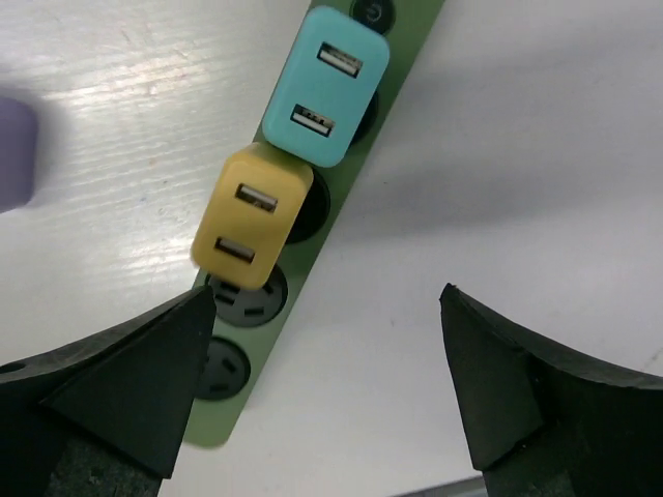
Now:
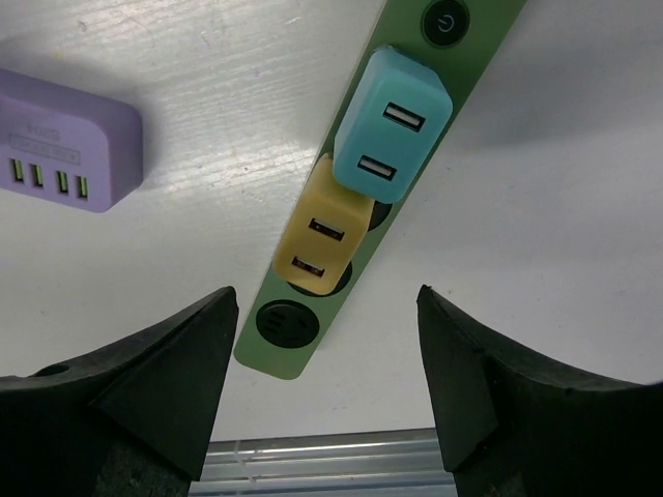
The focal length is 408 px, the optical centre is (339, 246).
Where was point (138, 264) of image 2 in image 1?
[14, 310]
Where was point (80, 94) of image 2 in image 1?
out of view
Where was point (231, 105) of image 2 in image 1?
[151, 108]
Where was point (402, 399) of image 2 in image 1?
[348, 466]
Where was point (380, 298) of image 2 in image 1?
[319, 336]
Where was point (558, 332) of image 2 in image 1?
hidden
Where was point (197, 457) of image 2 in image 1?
on the gripper
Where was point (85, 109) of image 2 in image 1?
out of view
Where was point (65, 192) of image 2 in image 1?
out of view
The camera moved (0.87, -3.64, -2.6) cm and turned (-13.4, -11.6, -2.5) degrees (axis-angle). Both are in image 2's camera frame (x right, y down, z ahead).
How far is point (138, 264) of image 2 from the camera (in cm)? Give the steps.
Same point in image 1: (14, 310)
Lens distortion: small
Without the rotation = (14, 310) rotated by (13.4, 11.6, 2.5) degrees = (133, 201)
Shift in y = 201 - 264 = -63 px
Pixels from centre = 201 - 246 = -45 px
Depth = (focal length * move down - pixels from centre * move ahead) / shift = (408 * (-3.64) - (-45) * (-2.6)) / (-63) = (-1485.12 - 117) / (-63) = -1602.12 / (-63) = 25.4 cm
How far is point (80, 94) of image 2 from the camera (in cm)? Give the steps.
Same point in image 1: out of view, so can't triangulate
Depth ≈ 19.6 cm
